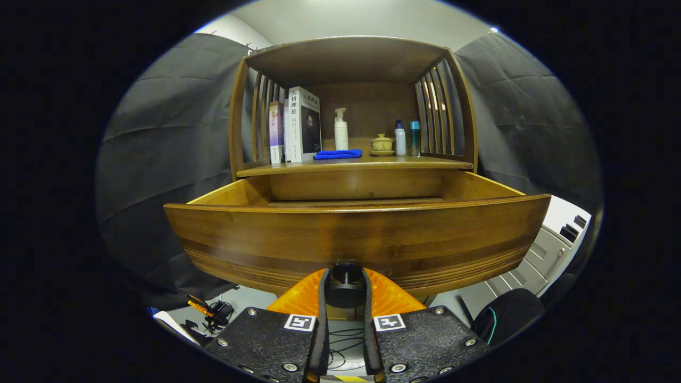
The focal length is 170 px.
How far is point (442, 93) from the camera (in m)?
0.338
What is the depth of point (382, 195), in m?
0.447
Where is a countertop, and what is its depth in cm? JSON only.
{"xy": [373, 164], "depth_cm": 32.3}
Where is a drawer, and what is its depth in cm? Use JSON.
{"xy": [357, 234], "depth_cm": 14.2}
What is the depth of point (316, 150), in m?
0.561
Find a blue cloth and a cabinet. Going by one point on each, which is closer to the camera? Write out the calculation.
Blue cloth: pixel (338, 154), depth ~ 51.3 cm
Cabinet: pixel (350, 106), depth ~ 59.7 cm
Comparison: 51.3 < 59.7
Answer: blue cloth
